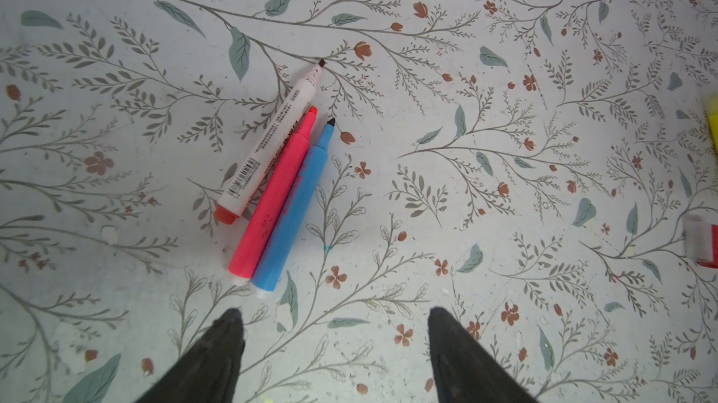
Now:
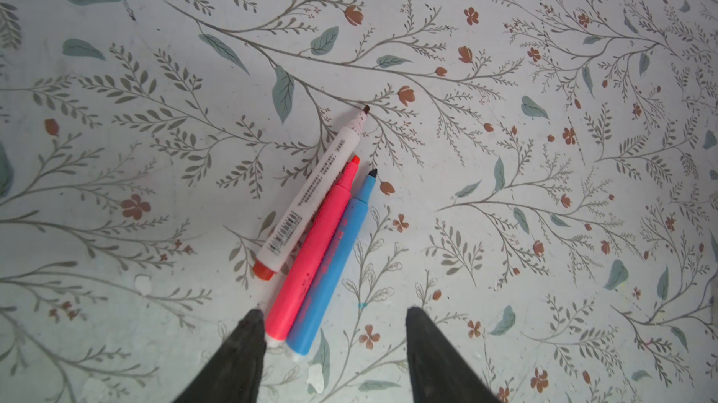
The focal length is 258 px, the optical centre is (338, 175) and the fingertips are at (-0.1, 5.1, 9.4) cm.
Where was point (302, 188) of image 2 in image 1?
[260, 137]
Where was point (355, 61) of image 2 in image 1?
[310, 20]
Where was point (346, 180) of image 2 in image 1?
[304, 129]
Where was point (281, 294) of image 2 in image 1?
[244, 237]
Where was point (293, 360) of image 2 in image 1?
[260, 297]
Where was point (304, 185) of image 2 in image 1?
[262, 134]
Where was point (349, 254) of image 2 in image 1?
[311, 200]
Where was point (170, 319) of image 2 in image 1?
[138, 266]
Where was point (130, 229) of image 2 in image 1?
[95, 184]
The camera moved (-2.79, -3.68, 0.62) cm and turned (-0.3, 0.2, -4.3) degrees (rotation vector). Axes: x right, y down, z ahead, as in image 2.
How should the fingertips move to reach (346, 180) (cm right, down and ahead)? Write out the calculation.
In image 1: (304, 129)
Lens distortion: small
Without the rotation = (304, 129) rotated by (0.3, -0.2, 4.3) degrees = (307, 125)
Shift in y = 125 - 180 = -55 px
Pixels from centre = 125 - 175 = -50 px
Depth = (focal length * move down - pixels from centre * move ahead) / shift = (258 * (-3.68) - (-50) * 0.62) / (-55) = (-949.44 - (-31)) / (-55) = -918.44 / (-55) = 16.7 cm
Right of the camera = (x - centre x) * depth / focal length = (346 - 338) * 16.7 / 258 = 0.5 cm
Down from the camera = (y - centre y) * depth / focal length = (180 - 175) * 16.7 / 258 = 0.3 cm
Offset = (right, down, depth) - fingertips = (0.5, 0.3, 16.7) - (-0.1, 5.1, 9.4) = (0.6, -4.8, 7.3) cm
Would closing now pinch that exact spot? no
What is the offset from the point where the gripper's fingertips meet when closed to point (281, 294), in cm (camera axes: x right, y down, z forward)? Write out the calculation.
In image 1: (244, 237)
Lens distortion: small
Without the rotation = (244, 237) rotated by (0.3, -0.2, 4.3) degrees = (239, 228)
Shift in y = 228 - 294 = -66 px
Pixels from centre = 228 - 175 = 53 px
Depth = (focal length * move down - pixels from centre * move ahead) / shift = (258 * (-3.68) - 53 * 0.62) / (-66) = (-949.44 - 32.86) / (-66) = -982.3 / (-66) = 14.9 cm
Right of the camera ~ -3.3 cm
Down from the camera ~ 6.5 cm
Offset = (right, down, depth) - fingertips = (-3.3, 6.5, 14.9) - (-0.1, 5.1, 9.4) = (-3.2, 1.4, 5.5) cm
Would closing now pinch that exact spot? no
